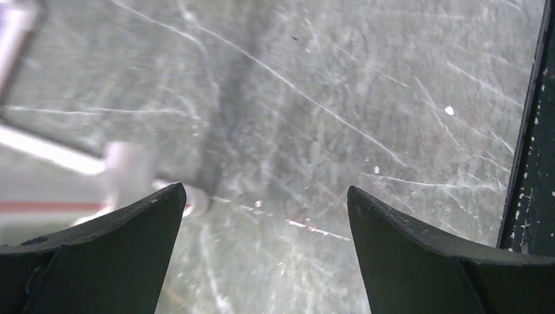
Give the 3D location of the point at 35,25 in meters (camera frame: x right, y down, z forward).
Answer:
(-0.375, -0.208, 0.434)

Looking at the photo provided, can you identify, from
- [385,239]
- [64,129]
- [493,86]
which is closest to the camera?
[385,239]

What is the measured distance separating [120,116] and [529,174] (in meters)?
0.499

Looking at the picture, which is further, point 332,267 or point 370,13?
point 370,13

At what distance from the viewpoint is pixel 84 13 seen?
430 millimetres

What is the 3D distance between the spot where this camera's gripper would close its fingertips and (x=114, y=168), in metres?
0.112

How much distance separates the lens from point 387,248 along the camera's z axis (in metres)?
0.096

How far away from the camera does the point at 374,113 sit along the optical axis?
33.3 cm

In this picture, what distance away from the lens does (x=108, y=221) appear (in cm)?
9.4

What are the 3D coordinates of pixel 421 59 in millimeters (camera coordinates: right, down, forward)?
(172, -118, 334)

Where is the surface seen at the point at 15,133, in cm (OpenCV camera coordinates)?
(-38.7, -3.8, 41.4)

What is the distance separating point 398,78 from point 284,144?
158mm

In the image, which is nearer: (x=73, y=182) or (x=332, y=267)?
(x=73, y=182)

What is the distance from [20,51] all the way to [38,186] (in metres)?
0.444

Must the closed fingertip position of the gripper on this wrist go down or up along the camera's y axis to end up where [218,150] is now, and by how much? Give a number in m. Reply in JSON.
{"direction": "up", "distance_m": 0.028}

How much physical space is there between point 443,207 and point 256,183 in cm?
21.0

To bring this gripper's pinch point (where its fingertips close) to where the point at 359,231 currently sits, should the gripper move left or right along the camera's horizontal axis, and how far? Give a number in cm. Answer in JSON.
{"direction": "right", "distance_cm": 4.4}

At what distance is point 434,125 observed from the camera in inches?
12.58

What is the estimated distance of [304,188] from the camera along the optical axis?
332 millimetres

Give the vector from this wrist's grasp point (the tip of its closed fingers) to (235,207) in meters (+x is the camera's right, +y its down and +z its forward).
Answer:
(-0.043, 0.042, 0.193)

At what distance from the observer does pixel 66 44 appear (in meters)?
0.427

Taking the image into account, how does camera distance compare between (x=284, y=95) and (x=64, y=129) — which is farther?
(x=64, y=129)

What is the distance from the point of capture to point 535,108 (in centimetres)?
30.4

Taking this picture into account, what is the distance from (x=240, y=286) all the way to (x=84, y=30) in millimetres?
437

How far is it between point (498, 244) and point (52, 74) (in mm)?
623

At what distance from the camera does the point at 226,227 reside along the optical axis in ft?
1.116

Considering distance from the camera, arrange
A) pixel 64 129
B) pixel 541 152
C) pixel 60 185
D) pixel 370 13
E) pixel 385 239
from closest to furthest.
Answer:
pixel 385 239, pixel 60 185, pixel 541 152, pixel 370 13, pixel 64 129
